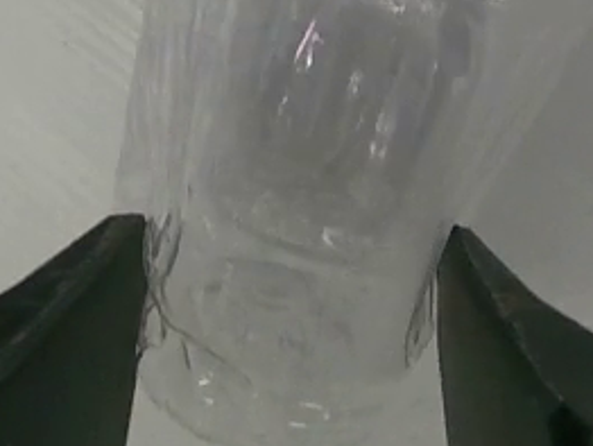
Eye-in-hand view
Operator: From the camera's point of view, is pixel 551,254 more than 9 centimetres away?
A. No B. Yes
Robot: B.
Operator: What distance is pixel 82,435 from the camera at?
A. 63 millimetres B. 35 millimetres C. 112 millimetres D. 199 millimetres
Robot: C.
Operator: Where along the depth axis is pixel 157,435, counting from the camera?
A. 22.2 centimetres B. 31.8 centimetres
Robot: A.
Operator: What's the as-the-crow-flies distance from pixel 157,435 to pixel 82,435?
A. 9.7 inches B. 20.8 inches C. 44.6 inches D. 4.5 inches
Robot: D.
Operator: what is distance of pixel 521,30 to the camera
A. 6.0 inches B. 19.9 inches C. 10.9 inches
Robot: A.
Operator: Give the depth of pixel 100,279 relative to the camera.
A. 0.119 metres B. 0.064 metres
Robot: A.
